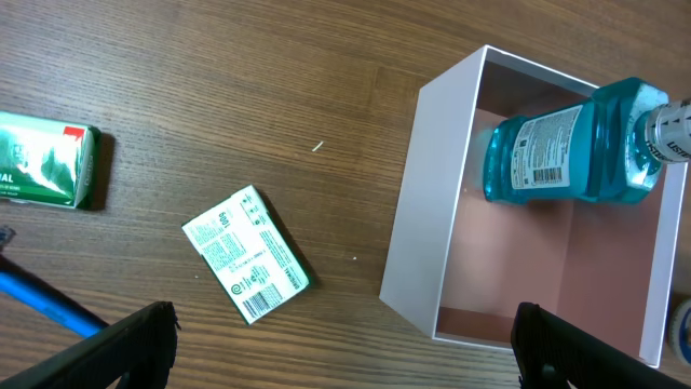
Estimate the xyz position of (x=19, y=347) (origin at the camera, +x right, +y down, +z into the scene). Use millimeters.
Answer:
(-222, 104, 237)

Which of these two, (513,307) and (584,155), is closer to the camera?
(584,155)

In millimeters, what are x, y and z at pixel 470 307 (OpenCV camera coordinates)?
(114, 103, 321)

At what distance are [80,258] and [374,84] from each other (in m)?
0.262

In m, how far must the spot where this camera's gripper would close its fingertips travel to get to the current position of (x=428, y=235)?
0.156

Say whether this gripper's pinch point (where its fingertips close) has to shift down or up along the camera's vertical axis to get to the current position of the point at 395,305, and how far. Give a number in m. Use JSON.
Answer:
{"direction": "down", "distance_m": 0.050}

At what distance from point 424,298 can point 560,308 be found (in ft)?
0.655

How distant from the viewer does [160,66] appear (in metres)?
0.263

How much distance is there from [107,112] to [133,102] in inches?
0.76

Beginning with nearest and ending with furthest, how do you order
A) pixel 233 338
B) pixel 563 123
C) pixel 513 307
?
pixel 563 123 < pixel 233 338 < pixel 513 307

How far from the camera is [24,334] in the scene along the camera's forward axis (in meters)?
0.238

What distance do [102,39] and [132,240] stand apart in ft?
0.488

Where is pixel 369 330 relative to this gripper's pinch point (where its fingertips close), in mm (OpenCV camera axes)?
(21, 81, 202)

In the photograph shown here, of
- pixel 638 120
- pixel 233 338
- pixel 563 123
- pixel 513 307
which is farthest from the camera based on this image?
pixel 513 307

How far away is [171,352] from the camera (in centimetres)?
9.3

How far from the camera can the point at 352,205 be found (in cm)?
29.6

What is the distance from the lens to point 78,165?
225mm

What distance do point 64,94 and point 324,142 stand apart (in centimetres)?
19.0

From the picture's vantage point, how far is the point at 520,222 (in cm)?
33.6

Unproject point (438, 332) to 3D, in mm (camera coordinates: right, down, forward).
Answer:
(60, 89, 227)

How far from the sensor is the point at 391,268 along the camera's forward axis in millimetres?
291

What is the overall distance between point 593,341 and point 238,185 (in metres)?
0.248

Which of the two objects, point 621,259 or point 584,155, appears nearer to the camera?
point 584,155

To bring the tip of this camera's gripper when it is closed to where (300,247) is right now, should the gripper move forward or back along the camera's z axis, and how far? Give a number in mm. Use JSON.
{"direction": "forward", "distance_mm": 190}

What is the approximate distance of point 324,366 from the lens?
11.32 inches

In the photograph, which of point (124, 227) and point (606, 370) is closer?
point (606, 370)

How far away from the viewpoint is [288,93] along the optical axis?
0.286 metres
